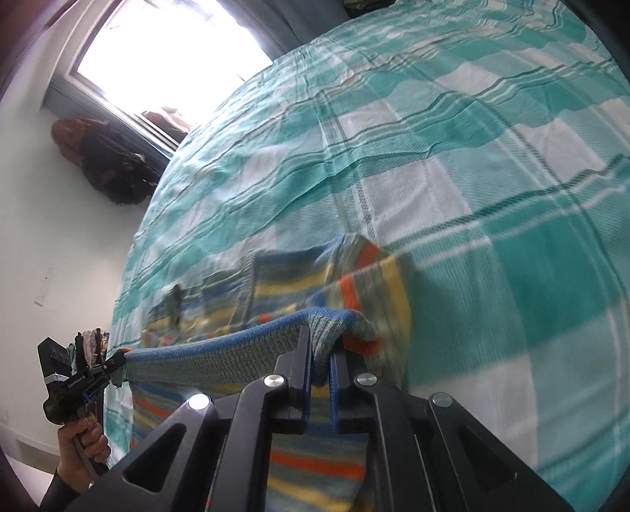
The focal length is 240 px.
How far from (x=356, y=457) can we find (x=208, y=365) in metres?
0.122

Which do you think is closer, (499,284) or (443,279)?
(499,284)

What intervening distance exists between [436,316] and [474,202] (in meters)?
0.083

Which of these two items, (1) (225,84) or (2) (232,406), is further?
(1) (225,84)

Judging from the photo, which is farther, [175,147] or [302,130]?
[175,147]

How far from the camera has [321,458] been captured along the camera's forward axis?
0.383 feet

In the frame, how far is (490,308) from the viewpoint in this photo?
4.11 inches

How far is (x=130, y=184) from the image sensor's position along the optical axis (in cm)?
159.8

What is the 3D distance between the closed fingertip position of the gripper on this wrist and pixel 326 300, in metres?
0.026

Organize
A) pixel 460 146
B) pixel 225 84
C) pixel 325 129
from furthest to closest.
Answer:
pixel 225 84 → pixel 325 129 → pixel 460 146

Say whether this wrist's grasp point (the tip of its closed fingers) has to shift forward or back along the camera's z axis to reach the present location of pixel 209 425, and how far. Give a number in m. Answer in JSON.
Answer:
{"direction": "back", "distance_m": 0.071}

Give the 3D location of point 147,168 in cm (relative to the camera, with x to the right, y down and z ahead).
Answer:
(-152.2, -91.0, 165.6)

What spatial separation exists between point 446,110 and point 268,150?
24.8 centimetres

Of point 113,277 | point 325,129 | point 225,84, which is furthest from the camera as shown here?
point 225,84

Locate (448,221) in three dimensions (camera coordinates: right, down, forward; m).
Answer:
(0.086, -0.032, 0.140)

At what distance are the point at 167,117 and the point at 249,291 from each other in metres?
2.883

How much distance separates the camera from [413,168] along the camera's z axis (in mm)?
175

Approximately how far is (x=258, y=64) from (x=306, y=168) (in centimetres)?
232.3

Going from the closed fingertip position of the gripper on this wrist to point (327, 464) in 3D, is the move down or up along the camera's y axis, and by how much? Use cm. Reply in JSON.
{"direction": "down", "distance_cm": 8.2}

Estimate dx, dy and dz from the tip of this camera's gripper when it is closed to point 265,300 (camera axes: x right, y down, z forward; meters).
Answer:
(-0.042, -0.012, 0.062)

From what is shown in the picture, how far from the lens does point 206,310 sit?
231 mm

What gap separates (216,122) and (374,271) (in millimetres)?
900

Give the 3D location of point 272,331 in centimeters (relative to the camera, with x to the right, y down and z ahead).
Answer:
(-2.6, 3.5, 13.6)

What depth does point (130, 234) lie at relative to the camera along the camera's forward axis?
172.4 centimetres

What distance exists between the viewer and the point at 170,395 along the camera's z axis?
214mm

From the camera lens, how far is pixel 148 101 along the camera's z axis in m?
1.681

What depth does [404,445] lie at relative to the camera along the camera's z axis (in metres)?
0.048
